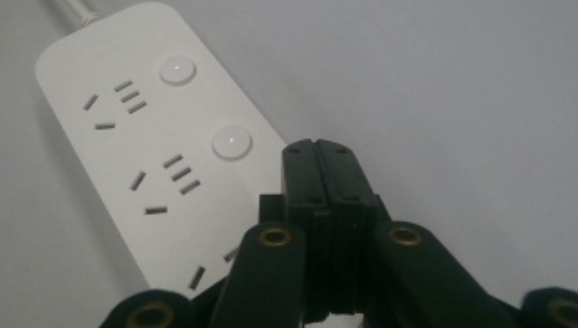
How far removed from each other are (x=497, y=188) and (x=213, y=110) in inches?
5.19

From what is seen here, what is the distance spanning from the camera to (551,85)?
209 mm

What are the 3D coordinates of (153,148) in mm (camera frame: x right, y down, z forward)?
(-51, -6, 147)

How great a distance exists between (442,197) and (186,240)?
0.113m

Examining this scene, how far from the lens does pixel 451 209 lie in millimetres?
176

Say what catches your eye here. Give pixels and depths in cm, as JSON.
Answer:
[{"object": "round button", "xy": [233, 143], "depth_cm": 14.8}]

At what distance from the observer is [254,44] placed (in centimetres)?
20.9

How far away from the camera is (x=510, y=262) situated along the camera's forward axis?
168mm

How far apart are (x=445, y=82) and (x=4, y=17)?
0.801 feet

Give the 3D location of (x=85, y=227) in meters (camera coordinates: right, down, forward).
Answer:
(-0.086, 0.027, 0.163)

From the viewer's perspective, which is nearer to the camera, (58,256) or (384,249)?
(384,249)

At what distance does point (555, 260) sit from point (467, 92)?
0.086m

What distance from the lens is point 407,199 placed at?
0.177 m

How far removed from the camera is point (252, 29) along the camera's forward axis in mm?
213

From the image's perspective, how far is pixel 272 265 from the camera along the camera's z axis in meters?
0.062

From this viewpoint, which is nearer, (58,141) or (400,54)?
(58,141)

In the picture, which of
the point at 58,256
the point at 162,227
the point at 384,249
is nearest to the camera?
the point at 384,249

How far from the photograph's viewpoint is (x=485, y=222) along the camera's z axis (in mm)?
175
